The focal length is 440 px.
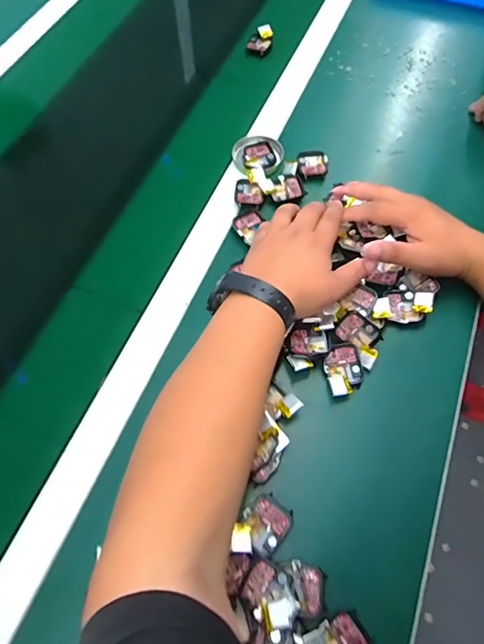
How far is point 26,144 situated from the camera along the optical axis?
45.73 inches

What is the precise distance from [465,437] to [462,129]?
826 millimetres

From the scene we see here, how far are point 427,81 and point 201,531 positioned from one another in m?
0.71

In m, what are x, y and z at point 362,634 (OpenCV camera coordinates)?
(0.097, 0.252, 0.358)

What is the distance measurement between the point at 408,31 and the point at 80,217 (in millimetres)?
620

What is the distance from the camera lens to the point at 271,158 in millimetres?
585

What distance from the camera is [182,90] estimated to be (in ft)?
4.36

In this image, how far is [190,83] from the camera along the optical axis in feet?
4.34

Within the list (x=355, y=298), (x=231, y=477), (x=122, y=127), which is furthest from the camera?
(x=122, y=127)

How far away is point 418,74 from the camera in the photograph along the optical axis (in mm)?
679

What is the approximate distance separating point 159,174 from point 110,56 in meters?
0.84

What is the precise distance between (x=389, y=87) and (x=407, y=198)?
0.29m

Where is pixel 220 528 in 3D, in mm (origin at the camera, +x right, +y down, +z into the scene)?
(-14, 131, 282)

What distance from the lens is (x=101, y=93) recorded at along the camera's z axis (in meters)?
1.24

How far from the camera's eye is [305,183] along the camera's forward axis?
1.858 ft

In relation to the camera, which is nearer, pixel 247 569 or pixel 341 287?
pixel 247 569

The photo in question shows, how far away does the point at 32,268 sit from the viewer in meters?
0.70

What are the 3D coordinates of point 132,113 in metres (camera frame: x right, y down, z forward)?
(-0.319, -0.610, 1.294)

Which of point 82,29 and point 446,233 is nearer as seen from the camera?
point 446,233

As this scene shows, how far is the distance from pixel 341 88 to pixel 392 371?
1.473 feet

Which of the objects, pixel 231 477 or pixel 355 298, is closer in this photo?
pixel 231 477

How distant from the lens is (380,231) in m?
0.50

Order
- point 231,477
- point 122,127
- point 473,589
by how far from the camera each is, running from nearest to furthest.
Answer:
point 231,477 → point 473,589 → point 122,127
